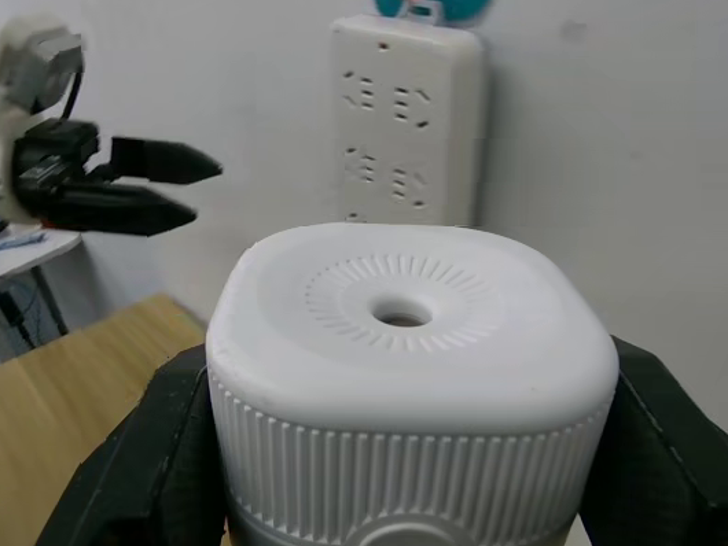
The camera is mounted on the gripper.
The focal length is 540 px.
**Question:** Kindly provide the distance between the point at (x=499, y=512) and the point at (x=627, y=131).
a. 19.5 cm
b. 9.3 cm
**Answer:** a

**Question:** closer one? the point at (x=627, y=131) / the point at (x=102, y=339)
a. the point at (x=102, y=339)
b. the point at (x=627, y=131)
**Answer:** b

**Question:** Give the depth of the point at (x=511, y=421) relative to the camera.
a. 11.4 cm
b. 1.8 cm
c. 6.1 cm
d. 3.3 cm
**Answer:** c

